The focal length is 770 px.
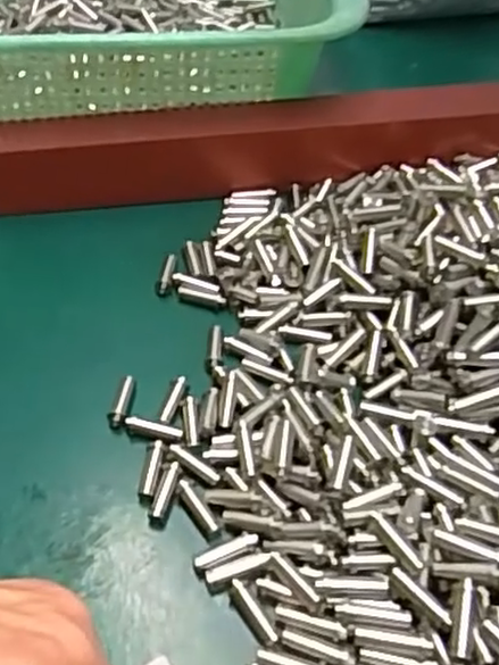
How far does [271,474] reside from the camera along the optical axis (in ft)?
0.880

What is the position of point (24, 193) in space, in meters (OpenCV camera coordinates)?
(-0.108, -0.067, 0.356)

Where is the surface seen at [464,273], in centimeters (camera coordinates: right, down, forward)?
(8.1, -2.4, 30.3)

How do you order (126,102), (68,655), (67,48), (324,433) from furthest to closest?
(126,102)
(67,48)
(324,433)
(68,655)

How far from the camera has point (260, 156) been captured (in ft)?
1.195

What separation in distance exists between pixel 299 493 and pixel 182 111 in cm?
19.4

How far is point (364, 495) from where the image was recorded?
0.263 m

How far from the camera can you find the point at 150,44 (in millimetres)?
323

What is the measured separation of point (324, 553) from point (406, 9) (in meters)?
0.376

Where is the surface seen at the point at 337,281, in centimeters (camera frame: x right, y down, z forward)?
(3.5, -2.2, 32.0)

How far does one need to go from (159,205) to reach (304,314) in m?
0.102

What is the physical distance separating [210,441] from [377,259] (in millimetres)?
105

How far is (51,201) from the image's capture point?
1.188 feet

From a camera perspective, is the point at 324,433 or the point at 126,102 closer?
the point at 324,433

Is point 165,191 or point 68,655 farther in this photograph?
point 165,191

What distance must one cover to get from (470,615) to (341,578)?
3.7 cm

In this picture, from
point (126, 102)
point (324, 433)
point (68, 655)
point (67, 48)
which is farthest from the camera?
point (126, 102)

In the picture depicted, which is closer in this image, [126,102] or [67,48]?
[67,48]

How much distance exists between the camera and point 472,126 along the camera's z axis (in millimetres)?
373

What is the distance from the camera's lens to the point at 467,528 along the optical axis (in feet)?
0.813

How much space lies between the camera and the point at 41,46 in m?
0.320

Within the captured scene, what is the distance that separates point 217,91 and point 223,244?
0.249 feet

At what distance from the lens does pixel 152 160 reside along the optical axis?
35.4 centimetres
